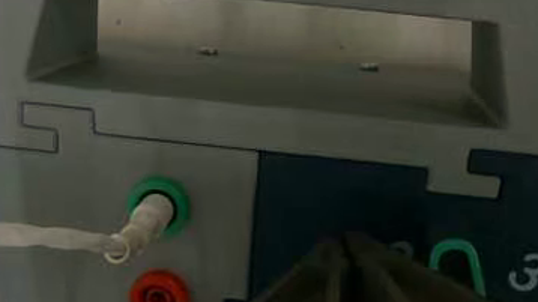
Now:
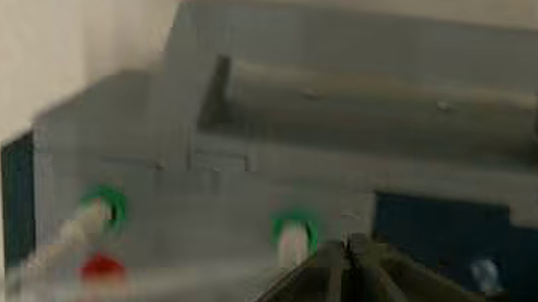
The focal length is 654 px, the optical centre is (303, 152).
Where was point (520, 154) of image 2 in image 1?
[445, 107]
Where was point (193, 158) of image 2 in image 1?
[26, 112]
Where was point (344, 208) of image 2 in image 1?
[218, 172]
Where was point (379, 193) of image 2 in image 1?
[262, 152]
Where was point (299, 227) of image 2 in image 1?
[161, 197]
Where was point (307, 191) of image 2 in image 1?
[171, 153]
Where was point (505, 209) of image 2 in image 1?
[421, 171]
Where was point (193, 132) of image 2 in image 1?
[23, 79]
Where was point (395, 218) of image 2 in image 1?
[282, 184]
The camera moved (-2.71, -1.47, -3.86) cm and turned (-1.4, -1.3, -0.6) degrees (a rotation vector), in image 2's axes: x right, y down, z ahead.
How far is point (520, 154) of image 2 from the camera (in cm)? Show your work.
Match in image 1: (445, 107)
Lens distortion: small
Without the rotation = (445, 107) rotated by (1.4, 1.3, 0.6) degrees = (461, 92)
Disparity in y = 92 - 154 = -62 px
Pixels from centre = 92 - 152 = -60 px
Depth = (focal length * move down - pixels from centre * move ahead) / disparity = (654 * (-1.47) - (-60) * (-3.86)) / (-62) = (-961.38 - 231.6) / (-62) = -1192.98 / (-62) = 19.2 cm
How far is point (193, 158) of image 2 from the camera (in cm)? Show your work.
Match in image 1: (26, 112)
Lens distortion: small
Without the rotation = (26, 112) rotated by (1.4, 1.3, 0.6) degrees = (43, 94)
Disparity in x = 43 - 193 = -150 px
Pixels from centre = 43 - 303 = -260 px
Depth = (focal length * move right - pixels from centre * move ahead) / disparity = (654 * (-2.71) - (-260) * (-3.86)) / (-150) = (-1772.34 - 1003.6) / (-150) = -2775.94 / (-150) = 18.5 cm
